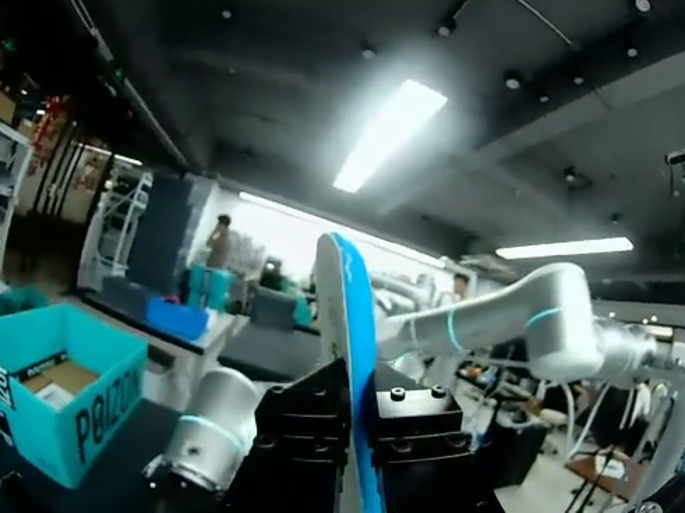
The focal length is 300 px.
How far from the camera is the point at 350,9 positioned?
171.8 cm

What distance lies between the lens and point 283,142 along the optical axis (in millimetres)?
4237

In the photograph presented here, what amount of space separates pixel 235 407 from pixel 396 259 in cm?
541.6

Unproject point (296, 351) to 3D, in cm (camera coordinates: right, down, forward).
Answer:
(-29.4, 60.1, 178.3)

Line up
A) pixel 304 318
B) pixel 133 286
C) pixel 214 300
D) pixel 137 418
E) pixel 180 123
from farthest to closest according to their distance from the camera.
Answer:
pixel 180 123 → pixel 304 318 → pixel 214 300 → pixel 133 286 → pixel 137 418

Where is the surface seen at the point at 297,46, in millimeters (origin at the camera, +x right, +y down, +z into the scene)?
(-454, -2007, 2286)

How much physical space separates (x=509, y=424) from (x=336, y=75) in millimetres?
3396

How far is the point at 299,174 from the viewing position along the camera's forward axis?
5216 mm

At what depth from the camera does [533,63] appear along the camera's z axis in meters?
1.536

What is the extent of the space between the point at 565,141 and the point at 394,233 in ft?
11.933

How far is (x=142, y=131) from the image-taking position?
417.4 centimetres

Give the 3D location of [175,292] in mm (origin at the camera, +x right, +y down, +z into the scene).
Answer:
(-1051, 220, 1630)

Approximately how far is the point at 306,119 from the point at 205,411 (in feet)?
12.231

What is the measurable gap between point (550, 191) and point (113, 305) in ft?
14.037

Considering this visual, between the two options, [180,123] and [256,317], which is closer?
[256,317]

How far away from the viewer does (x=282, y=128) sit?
3.863m

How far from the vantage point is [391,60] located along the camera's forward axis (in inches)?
85.41

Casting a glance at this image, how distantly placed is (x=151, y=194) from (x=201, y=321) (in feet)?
2.932

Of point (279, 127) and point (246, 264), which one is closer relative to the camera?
point (279, 127)

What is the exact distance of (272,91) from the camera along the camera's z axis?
3.071m

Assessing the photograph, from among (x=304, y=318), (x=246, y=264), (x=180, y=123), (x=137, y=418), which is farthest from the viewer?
(x=246, y=264)

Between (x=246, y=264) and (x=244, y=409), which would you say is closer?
(x=244, y=409)

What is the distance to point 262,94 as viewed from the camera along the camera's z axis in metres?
3.166
